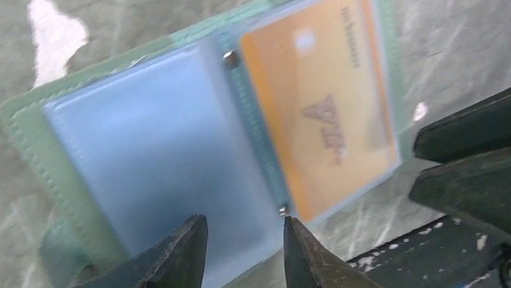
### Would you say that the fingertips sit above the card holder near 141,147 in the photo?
no

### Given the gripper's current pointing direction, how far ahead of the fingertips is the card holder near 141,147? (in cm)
1.1

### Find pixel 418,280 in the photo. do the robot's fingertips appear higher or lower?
higher

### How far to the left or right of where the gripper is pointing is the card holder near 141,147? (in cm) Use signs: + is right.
-4.1

